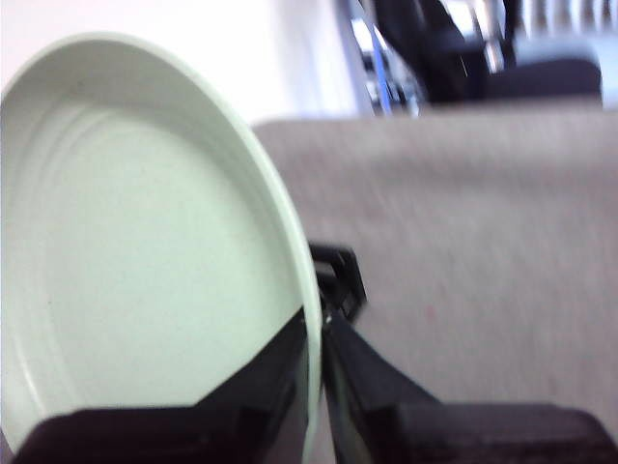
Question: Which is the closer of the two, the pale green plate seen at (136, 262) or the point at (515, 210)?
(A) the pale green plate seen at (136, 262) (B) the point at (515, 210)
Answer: (A) the pale green plate seen at (136, 262)

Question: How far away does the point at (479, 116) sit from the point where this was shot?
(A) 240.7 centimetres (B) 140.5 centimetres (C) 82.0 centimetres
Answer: (C) 82.0 centimetres

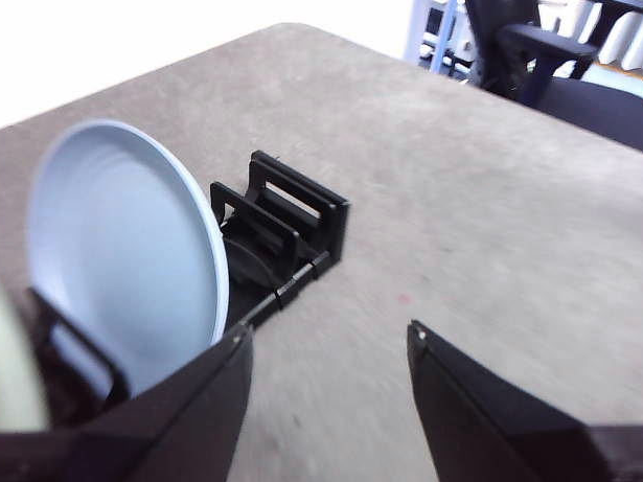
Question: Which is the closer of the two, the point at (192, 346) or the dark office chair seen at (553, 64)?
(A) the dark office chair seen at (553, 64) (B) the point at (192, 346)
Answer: (B) the point at (192, 346)

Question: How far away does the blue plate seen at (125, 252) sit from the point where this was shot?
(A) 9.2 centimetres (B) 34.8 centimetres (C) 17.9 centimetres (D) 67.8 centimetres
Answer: (B) 34.8 centimetres

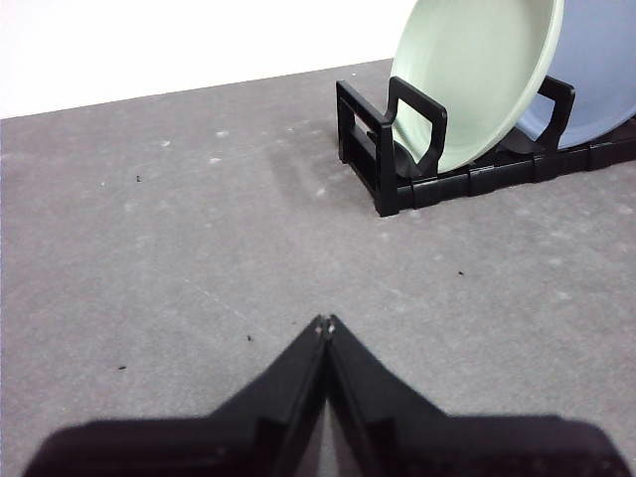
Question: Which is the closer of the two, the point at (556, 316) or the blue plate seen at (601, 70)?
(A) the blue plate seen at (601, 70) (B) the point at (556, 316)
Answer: (B) the point at (556, 316)

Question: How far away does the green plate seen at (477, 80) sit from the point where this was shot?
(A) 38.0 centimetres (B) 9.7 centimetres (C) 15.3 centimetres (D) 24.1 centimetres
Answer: (A) 38.0 centimetres

